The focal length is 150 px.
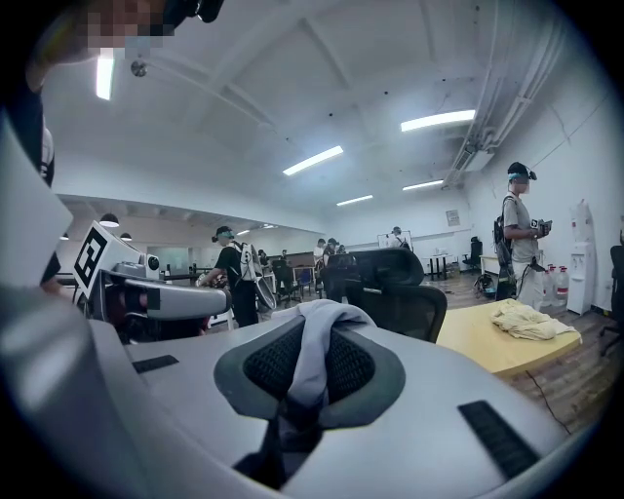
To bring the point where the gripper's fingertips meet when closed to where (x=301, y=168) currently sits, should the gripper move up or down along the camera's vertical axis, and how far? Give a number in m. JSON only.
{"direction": "up", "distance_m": 1.640}

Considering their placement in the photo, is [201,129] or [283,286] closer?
[201,129]

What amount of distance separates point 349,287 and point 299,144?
3.434m

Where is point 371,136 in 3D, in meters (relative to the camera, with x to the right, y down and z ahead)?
(1.312, -2.472, 2.732)

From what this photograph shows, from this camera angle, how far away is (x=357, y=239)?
565.8cm

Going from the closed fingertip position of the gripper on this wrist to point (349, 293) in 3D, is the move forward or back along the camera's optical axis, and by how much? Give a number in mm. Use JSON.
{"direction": "forward", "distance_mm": 686}

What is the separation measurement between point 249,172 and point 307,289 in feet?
12.946

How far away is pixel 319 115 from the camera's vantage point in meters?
2.235

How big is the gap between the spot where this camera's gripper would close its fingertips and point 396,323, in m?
0.631

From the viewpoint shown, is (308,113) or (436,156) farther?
(436,156)

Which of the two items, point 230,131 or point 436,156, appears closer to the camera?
point 230,131

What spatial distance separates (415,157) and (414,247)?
2965 millimetres

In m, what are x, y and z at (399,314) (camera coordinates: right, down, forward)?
(0.354, 0.281, 0.526)

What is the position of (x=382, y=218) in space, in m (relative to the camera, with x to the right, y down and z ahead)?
(2.608, -1.050, 5.209)

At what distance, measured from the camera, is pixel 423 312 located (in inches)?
17.77

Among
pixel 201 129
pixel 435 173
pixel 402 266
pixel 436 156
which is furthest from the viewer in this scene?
pixel 435 173

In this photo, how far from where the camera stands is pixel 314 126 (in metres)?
2.487

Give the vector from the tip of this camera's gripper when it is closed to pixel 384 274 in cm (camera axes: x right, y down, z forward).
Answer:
(30.2, 6.3, 46.5)

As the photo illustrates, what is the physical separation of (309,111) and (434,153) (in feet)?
11.145

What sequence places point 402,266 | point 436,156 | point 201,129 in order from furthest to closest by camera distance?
point 436,156 → point 201,129 → point 402,266

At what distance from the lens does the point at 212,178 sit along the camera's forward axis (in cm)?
303.6

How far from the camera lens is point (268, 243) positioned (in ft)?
19.146

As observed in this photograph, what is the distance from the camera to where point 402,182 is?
4.350 metres

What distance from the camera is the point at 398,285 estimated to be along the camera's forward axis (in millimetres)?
516

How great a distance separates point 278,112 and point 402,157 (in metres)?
3.293

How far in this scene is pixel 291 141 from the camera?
287.3 cm

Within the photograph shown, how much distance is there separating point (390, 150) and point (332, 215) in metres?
3.417
